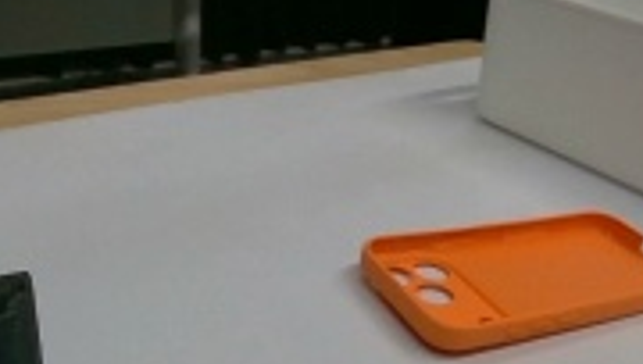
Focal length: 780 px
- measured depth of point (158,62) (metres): 2.27
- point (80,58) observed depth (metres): 2.24
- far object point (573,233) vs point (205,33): point (205,33)
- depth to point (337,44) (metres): 2.78
